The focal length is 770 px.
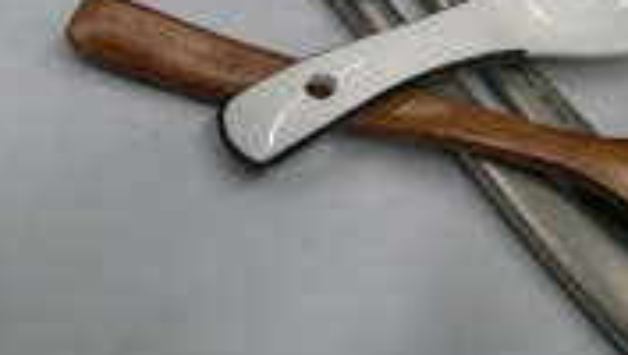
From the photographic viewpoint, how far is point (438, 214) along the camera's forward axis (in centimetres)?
15.9

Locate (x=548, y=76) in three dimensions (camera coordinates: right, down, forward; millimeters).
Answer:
(55, -24, 188)

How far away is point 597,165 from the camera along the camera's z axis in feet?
0.511

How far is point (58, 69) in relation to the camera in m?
0.160

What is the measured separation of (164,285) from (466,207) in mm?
63

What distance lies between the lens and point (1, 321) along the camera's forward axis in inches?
5.01

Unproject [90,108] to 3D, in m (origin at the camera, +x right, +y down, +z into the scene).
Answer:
(-0.046, -0.014, 0.155)

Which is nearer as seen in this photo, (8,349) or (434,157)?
(8,349)

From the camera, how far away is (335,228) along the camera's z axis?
5.98 inches

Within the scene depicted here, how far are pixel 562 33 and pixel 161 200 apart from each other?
0.099 meters

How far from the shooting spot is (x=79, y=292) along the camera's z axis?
0.437 feet

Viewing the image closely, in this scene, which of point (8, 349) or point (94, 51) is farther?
point (94, 51)

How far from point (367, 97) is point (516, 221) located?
0.038m

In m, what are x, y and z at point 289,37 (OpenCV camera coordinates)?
(-0.006, -0.033, 0.178)

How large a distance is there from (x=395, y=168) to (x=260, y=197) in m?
0.030

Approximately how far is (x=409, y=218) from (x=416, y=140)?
0.051 ft

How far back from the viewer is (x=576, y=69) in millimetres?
192

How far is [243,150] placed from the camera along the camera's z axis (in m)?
0.148

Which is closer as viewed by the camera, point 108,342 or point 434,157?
point 108,342

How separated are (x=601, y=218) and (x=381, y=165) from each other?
43 mm

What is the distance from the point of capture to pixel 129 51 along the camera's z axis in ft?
0.514
